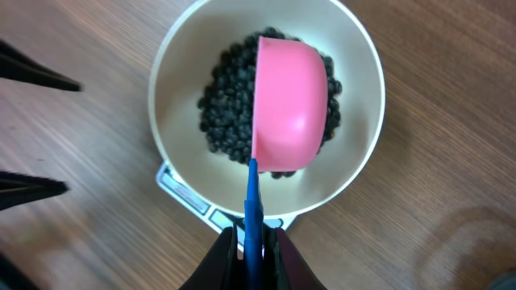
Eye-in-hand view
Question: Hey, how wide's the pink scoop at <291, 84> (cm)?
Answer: 4.3 cm

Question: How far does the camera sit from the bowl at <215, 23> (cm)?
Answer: 20.9 cm

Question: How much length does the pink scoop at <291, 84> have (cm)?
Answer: 7.8 cm

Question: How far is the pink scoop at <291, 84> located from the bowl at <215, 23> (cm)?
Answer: 10.2 cm

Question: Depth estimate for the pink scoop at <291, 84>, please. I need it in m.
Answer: 0.148 m

